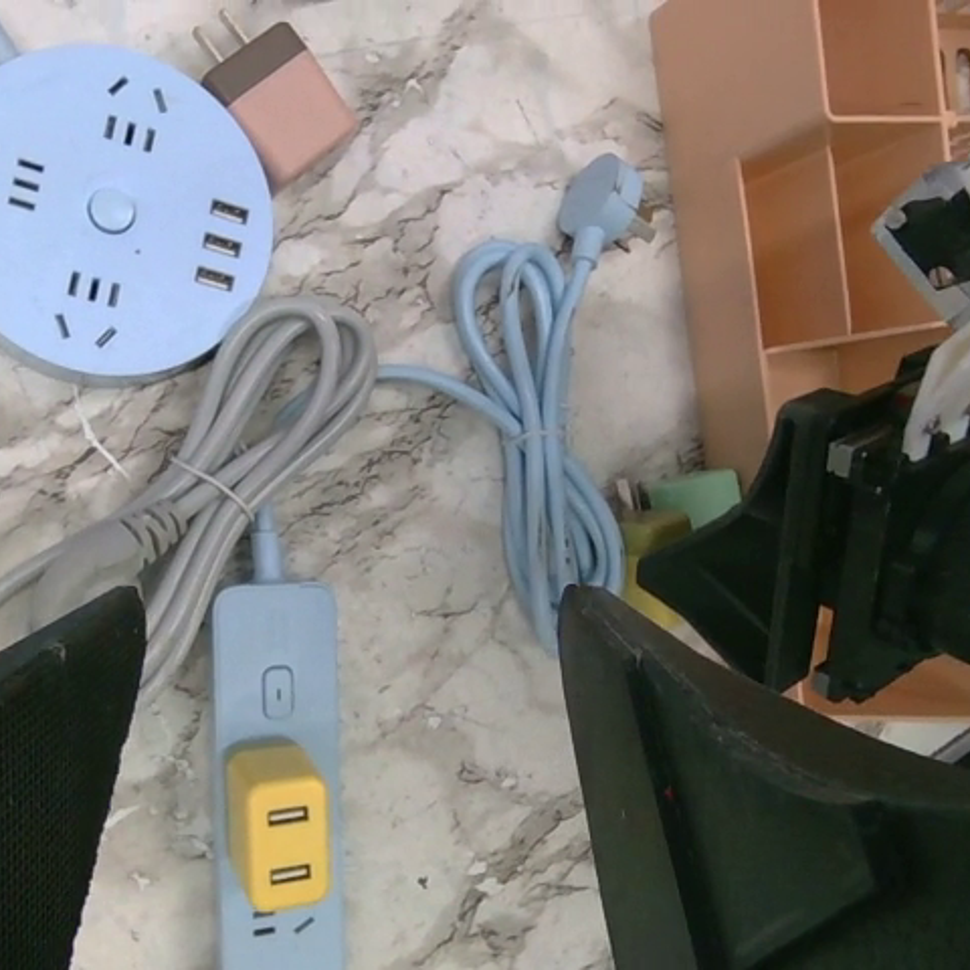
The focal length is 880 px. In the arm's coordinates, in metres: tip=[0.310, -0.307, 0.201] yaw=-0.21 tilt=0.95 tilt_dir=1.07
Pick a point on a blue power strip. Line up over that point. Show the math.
Blue power strip: at (275, 617)
Going straight down, the gripper lands at: (194, 560)
Offset right in the picture: about 0.029 m
Offset up in the picture: about -0.020 m
Picture right, in the arm's axes = (cos(yaw), sin(yaw)) = (cos(-0.21), sin(-0.21)) = (0.978, -0.208)
Picture up, in the arm's axes = (-sin(yaw), cos(yaw)) = (0.208, 0.978)
Move = offset right * picture right + offset up * picture up = 0.029 * (0.978, -0.208) + (-0.020) * (0.208, 0.978) = (0.024, -0.026) m
New position = tip + move = (0.310, -0.307) + (0.024, -0.026) = (0.334, -0.333) m
Length of the move = sqrt(0.024^2 + (-0.026)^2) = 0.035 m
Lined up already (within 0.02 m)? 0.035 >= 0.02, so no
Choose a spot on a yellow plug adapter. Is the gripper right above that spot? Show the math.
Yellow plug adapter: at (275, 789)
Going straight down, the gripper lands at: (194, 560)
Offset right in the picture: about 0.017 m
Offset up in the picture: about -0.067 m
Picture right, in the arm's axes = (cos(yaw), sin(yaw)) = (cos(-0.21), sin(-0.21)) = (0.978, -0.208)
Picture up, in the arm's axes = (-sin(yaw), cos(yaw)) = (0.208, 0.978)
Move = offset right * picture right + offset up * picture up = 0.017 * (0.978, -0.208) + (-0.067) * (0.208, 0.978) = (0.003, -0.069) m
New position = tip + move = (0.310, -0.307) + (0.003, -0.069) = (0.313, -0.376) m
Length of the move = sqrt(0.003^2 + (-0.069)^2) = 0.069 m
Lined up (within 0.02 m)? 0.069 >= 0.02, so no
